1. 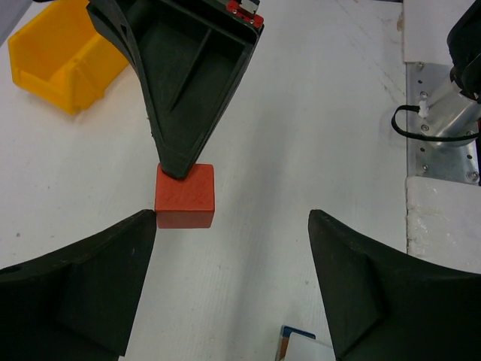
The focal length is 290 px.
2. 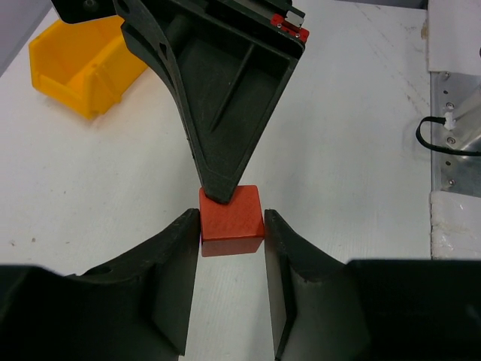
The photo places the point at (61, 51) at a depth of 451 millimeters.
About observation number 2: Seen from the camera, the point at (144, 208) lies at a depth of 387 millimeters.
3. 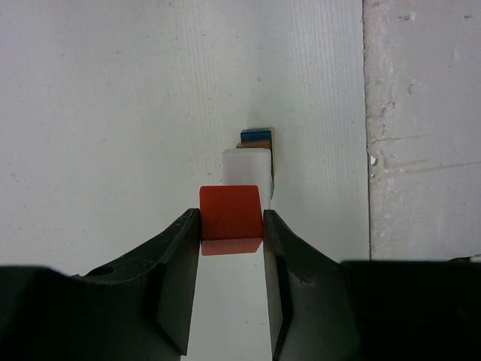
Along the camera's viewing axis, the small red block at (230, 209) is 139 millimeters out.
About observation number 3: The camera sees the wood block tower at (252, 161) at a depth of 188 millimeters.
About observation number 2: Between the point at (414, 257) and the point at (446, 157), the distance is 145 millimeters.
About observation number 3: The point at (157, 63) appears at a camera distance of 325 millimeters.
